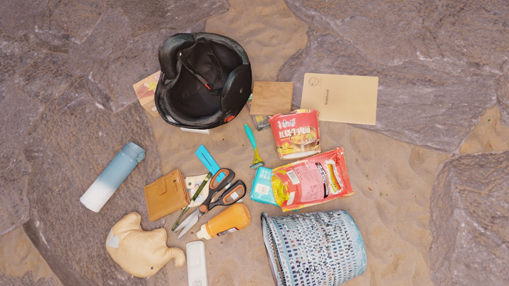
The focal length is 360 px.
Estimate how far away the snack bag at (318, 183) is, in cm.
90.9
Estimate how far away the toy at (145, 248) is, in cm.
95.2
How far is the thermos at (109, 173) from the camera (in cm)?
104.4
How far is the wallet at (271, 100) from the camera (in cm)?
100.6
